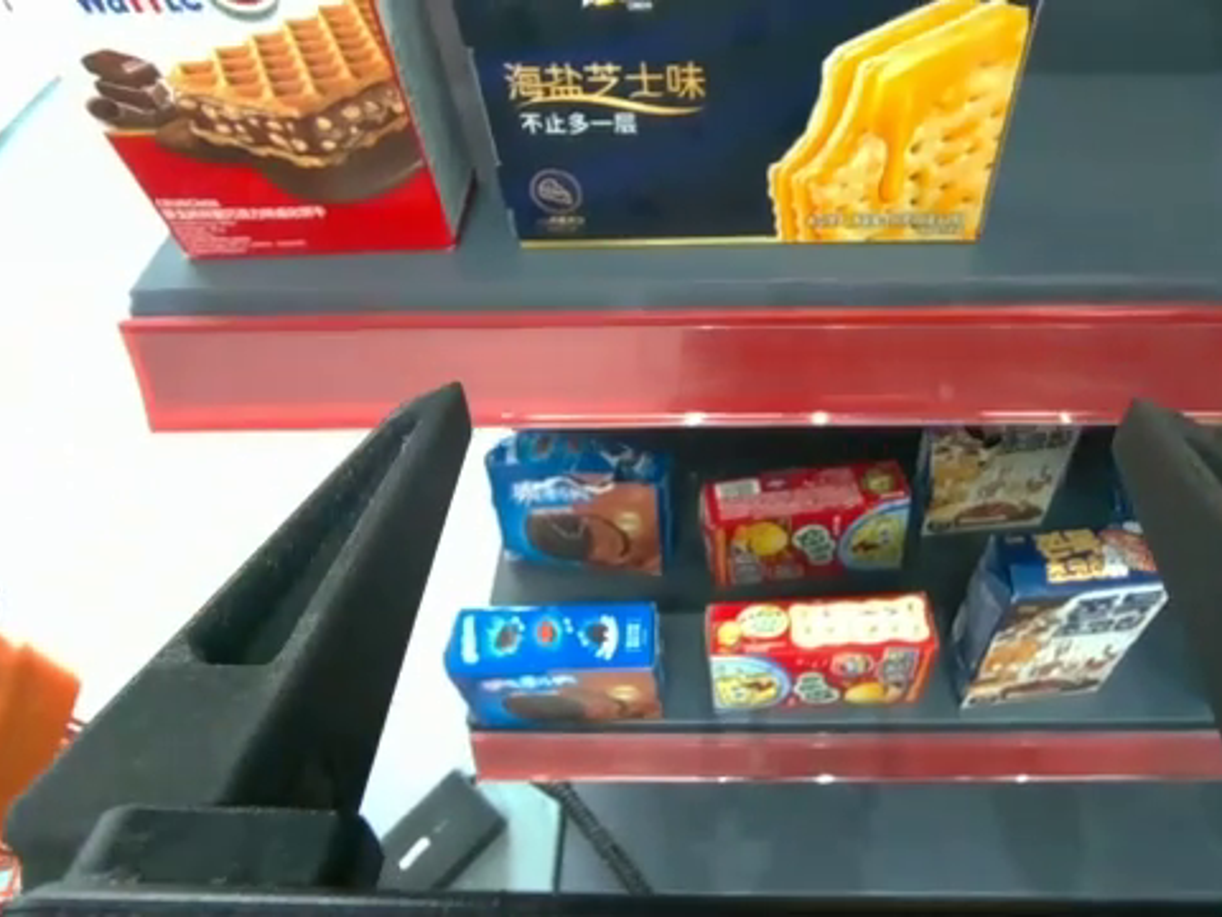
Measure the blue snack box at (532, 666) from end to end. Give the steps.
Physical span ≈ 13.2 cm
Edge pixels: (446, 669), (655, 662)
Span in pixels = √((655 - 446)² + (669 - 662)²) = 209 px
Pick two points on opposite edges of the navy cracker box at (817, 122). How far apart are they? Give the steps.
Physical span ≈ 15.3 cm
Edge pixels: (487, 122), (1004, 122)
Span in pixels = 1004 - 487 = 517 px
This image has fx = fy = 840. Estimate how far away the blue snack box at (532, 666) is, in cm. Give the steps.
Distance from the camera = focal length · physical span / span in pixels = 840 · 13.2 / 209 = 53.1 cm
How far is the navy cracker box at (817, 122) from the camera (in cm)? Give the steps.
Distance from the camera = focal length · physical span / span in pixels = 840 · 15.3 / 517 = 24.9 cm
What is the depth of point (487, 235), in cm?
28.6
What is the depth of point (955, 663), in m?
0.577
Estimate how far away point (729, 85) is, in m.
0.237
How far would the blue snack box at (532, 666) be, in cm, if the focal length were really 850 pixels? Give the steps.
Distance from the camera = focal length · physical span / span in pixels = 850 · 13.2 / 209 = 53.7 cm
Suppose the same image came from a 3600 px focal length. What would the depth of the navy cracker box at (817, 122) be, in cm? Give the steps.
Distance from the camera = focal length · physical span / span in pixels = 3600 · 15.3 / 517 = 106.5 cm
